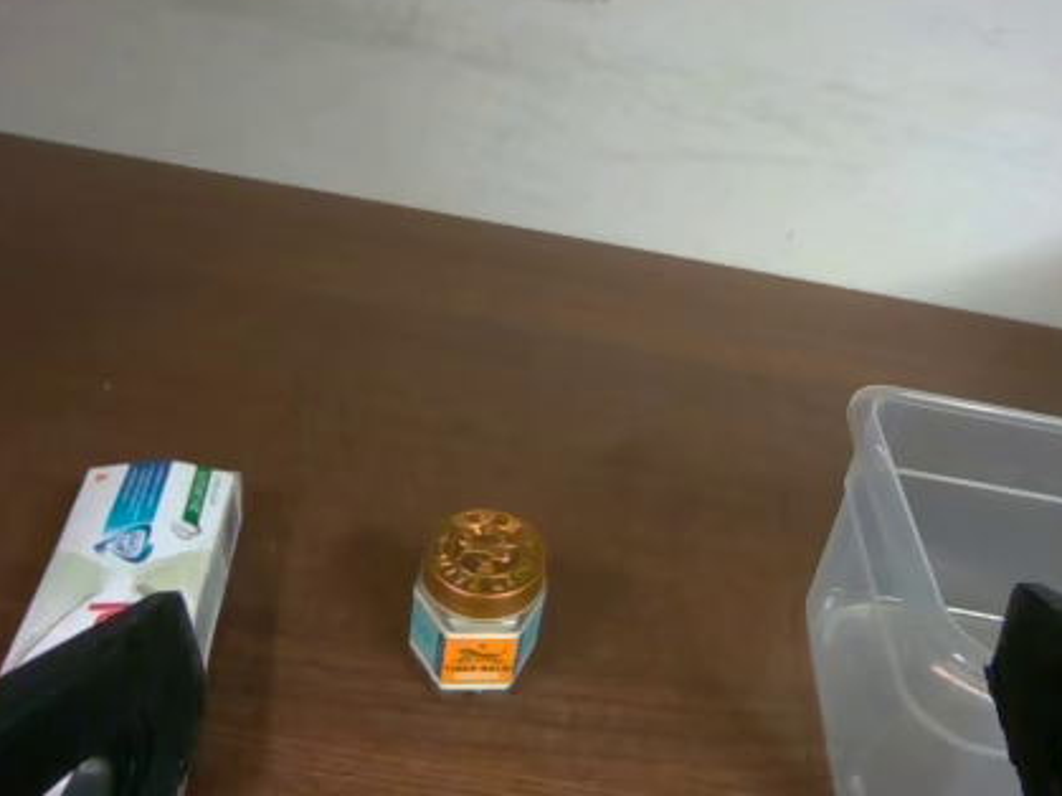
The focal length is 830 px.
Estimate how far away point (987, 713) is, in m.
0.194
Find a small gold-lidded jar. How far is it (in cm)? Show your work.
Location: (482, 579)
Edge pixels: (477, 510), (477, 688)
Size in pixels = 688 - 510 = 178 px
True size: about 5.8 cm
Distance = focal length * true size / size in pixels = 830 * 5.8 / 178 = 27.0 cm
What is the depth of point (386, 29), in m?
0.558
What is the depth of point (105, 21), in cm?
56.0
